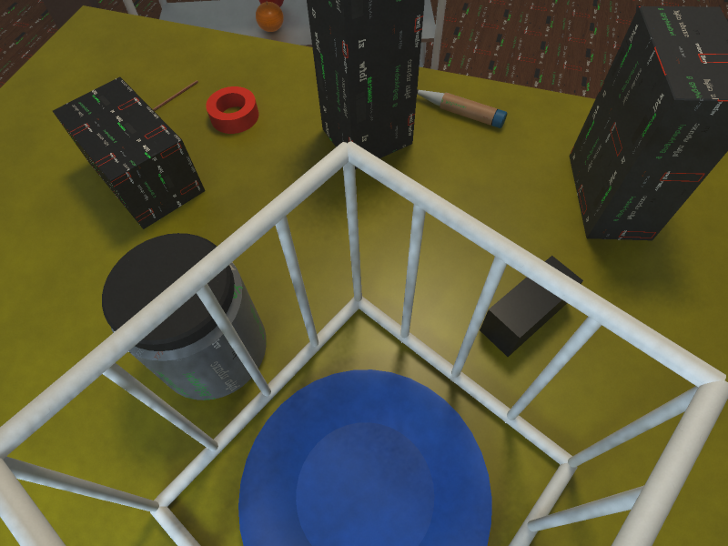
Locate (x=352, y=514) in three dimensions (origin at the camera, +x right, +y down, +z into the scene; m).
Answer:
(-0.008, 0.168, 0.348)

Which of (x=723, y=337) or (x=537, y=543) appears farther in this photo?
(x=723, y=337)

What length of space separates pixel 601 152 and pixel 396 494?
33.2 centimetres

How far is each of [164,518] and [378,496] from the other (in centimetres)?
14.8

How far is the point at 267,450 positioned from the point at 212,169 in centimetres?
29.7

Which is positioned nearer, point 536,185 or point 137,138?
point 137,138

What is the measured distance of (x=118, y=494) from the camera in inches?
11.52

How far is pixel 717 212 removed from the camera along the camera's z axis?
0.477 m

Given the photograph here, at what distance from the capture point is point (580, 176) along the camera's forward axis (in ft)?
1.592

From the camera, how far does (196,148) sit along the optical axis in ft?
1.756

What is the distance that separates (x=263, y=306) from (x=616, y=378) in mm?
297

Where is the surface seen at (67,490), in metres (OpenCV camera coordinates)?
(-0.147, 0.108, 0.248)

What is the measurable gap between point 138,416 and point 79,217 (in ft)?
0.722

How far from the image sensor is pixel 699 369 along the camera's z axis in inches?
7.98

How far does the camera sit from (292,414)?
14.76 inches

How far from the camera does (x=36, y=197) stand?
505mm

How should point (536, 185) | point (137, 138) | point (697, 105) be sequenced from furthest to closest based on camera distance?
point (536, 185) → point (137, 138) → point (697, 105)

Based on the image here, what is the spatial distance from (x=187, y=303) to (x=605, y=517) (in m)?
0.319

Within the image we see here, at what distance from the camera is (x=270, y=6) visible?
1396 mm

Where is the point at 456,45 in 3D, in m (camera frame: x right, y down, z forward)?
(0.335, -0.823, 1.811)

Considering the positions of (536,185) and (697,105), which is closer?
(697,105)

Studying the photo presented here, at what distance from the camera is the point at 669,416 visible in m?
0.235

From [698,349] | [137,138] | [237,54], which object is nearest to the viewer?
[698,349]
